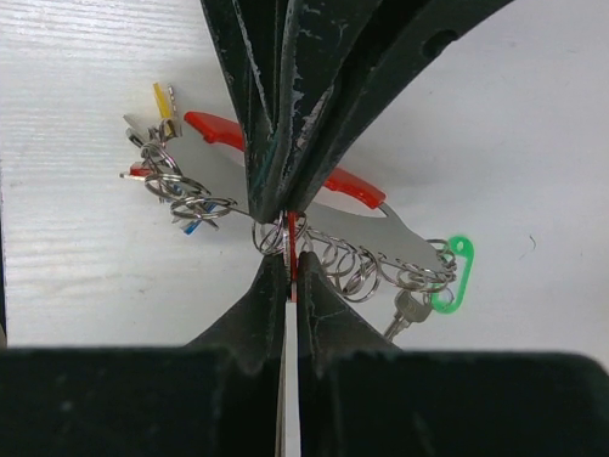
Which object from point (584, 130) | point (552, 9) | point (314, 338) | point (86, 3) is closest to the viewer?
point (314, 338)

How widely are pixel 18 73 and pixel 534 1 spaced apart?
0.945 ft

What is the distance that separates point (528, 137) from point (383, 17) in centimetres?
22.8

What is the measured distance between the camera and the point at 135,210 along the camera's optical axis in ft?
0.79

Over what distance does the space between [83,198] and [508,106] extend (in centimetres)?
24.8

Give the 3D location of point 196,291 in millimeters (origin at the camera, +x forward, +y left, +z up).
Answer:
(255, 58, -33)

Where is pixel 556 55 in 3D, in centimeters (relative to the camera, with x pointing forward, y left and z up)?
(29.1, -15.7, 10.8)

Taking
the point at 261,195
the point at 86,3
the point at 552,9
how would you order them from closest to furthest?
the point at 261,195 < the point at 86,3 < the point at 552,9

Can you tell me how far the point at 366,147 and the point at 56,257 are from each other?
172 millimetres

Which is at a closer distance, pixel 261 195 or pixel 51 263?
pixel 261 195

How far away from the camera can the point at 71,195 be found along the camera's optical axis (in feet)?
0.76

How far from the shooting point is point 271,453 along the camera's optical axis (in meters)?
0.07

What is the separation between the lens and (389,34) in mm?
101

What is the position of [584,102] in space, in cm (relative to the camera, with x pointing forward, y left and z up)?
(30.1, -18.0, 8.1)

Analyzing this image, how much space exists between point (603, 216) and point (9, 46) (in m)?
0.36

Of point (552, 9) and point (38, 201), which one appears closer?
point (38, 201)

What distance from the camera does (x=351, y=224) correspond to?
9.96 inches

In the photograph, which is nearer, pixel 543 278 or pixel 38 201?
pixel 38 201

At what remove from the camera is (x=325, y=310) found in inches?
3.79

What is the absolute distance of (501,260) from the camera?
0.996ft

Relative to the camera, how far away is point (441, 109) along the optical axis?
27.6 centimetres

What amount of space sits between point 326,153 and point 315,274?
0.04 m

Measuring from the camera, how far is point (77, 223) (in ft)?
0.77
